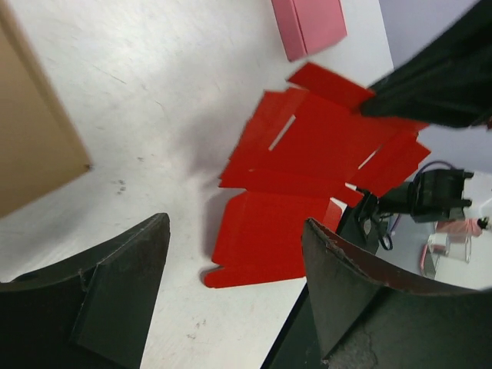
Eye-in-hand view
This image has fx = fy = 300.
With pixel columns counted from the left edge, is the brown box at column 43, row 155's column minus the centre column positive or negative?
negative

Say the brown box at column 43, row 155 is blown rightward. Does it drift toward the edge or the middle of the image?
the middle

